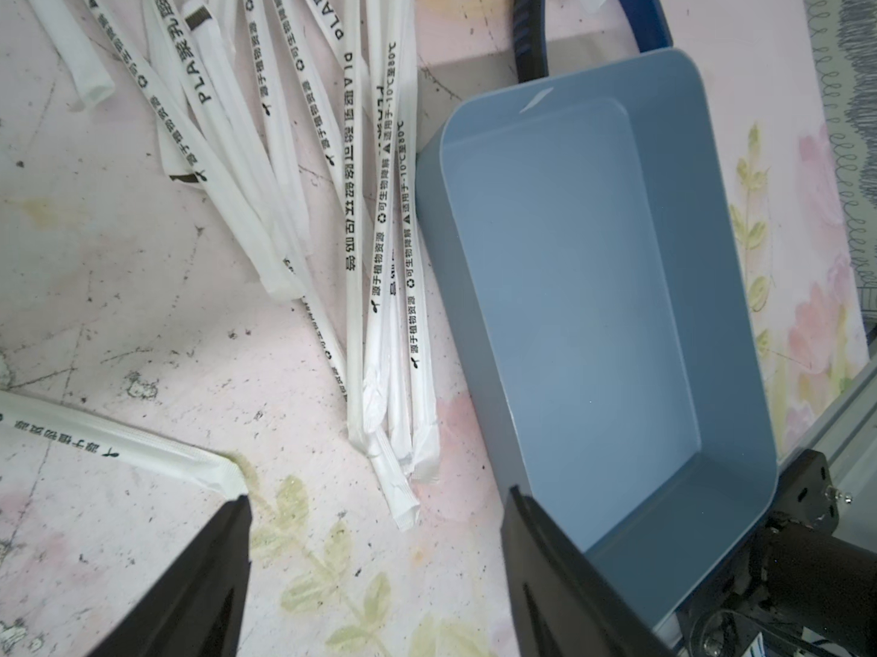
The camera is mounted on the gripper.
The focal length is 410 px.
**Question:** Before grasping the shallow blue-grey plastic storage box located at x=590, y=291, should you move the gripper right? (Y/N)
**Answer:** Y.

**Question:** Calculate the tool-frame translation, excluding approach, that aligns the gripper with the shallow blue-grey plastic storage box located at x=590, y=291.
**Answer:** Right by 128 millimeters; down by 21 millimeters.

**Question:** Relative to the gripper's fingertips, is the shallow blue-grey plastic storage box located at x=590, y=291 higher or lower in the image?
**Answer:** Higher.

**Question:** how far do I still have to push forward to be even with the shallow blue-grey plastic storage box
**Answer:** 158 millimeters.

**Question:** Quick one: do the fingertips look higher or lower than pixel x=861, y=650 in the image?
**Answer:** Higher.

